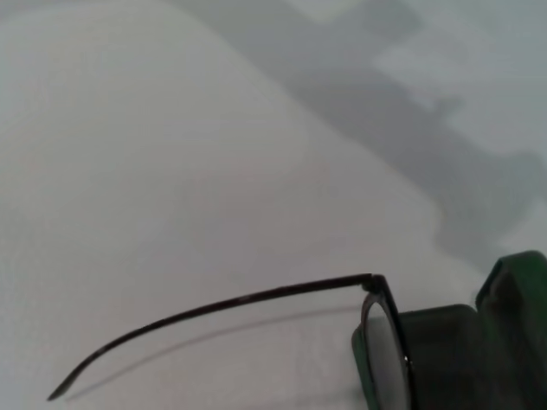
Compute the depth difference, the spot at (373, 224) minus the spot at (419, 369).
2.2 inches.
Compute the depth difference, the spot at (351, 48) minus the spot at (104, 277).
4.2 inches.
Compute the depth difference, the spot at (291, 209) minus the spot at (100, 336).
1.8 inches.
For this image, determine the depth of the spot at (385, 261).
11.1 inches.
